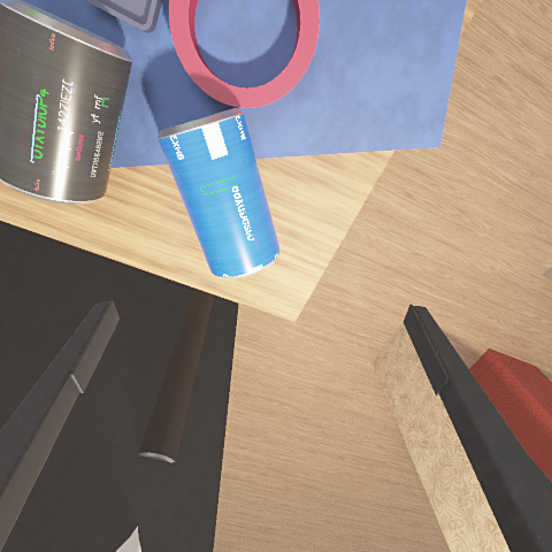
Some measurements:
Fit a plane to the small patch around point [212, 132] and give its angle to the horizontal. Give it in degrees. 20
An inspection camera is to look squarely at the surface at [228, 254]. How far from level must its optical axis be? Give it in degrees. 79
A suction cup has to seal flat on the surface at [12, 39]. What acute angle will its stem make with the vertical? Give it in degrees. 23
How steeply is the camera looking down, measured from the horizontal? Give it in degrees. 61
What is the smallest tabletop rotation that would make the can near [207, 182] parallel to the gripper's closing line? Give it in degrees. 74
